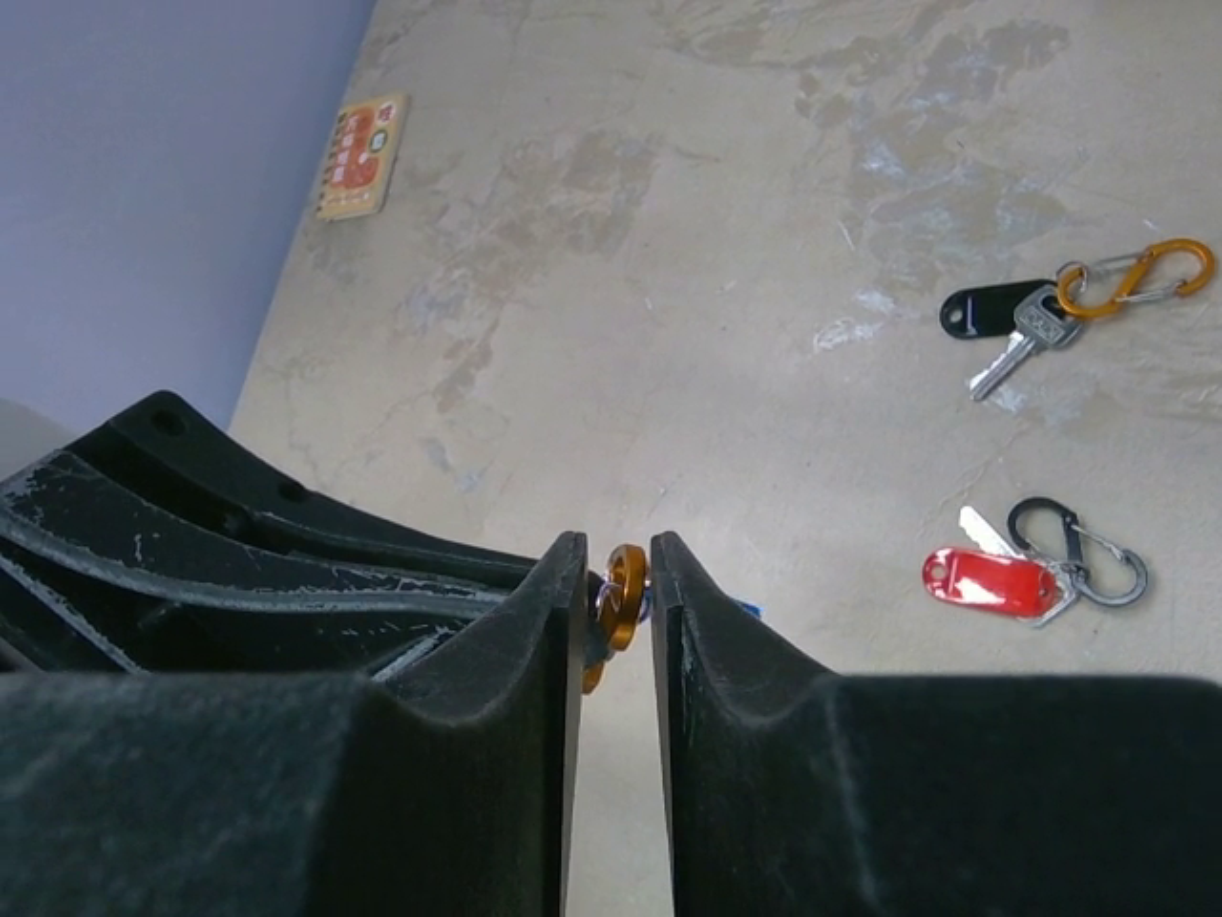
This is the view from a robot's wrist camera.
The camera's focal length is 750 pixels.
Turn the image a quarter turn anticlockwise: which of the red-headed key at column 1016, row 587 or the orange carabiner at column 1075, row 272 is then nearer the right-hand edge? the red-headed key
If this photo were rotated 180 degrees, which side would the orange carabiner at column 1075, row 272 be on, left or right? left
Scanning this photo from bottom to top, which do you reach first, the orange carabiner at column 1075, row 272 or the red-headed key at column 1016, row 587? the red-headed key
